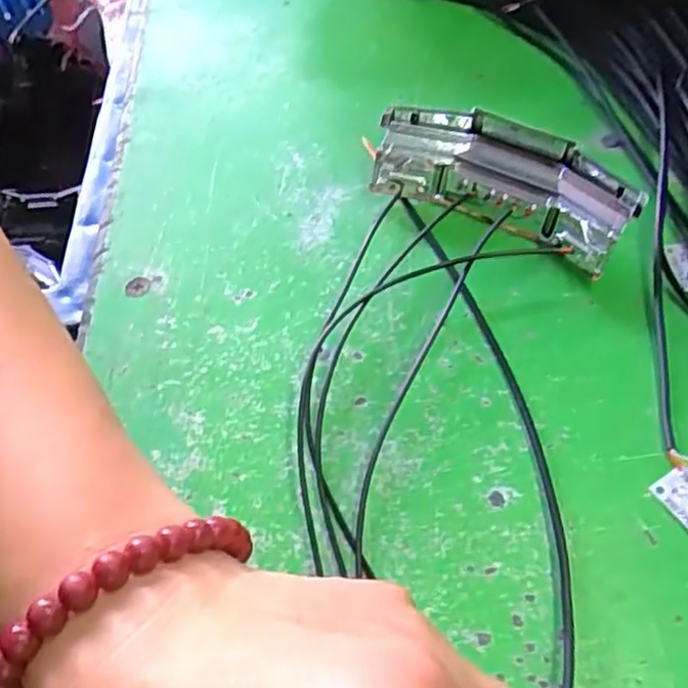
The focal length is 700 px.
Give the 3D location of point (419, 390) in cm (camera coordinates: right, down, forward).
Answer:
(2.5, 1.6, 23.5)

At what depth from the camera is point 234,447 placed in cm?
23.1

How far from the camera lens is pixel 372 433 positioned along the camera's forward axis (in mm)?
230

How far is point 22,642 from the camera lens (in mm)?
148

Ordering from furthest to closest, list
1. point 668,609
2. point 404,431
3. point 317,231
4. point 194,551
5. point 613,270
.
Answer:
point 317,231, point 613,270, point 404,431, point 668,609, point 194,551

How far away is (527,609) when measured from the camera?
19.8 centimetres

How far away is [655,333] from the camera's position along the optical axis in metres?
0.243

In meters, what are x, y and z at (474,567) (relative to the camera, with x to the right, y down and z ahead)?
(0.038, 0.065, 0.205)

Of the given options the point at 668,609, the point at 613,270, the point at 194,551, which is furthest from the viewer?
the point at 613,270

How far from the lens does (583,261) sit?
0.821 ft

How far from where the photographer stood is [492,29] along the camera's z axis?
0.341m

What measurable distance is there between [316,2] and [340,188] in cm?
13.4

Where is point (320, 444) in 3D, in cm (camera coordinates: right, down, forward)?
(-0.7, 3.3, 22.8)

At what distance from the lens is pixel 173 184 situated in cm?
29.8

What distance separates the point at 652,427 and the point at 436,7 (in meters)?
0.243

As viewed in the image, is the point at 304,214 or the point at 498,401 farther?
the point at 304,214

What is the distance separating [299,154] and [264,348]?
100 millimetres

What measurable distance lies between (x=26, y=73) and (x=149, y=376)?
786 mm

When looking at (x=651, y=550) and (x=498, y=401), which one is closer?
(x=651, y=550)

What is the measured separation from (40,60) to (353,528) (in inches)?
32.97

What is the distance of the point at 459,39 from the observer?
1.122 feet

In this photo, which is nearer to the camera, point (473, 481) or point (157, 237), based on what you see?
point (473, 481)

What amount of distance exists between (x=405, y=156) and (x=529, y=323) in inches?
3.19
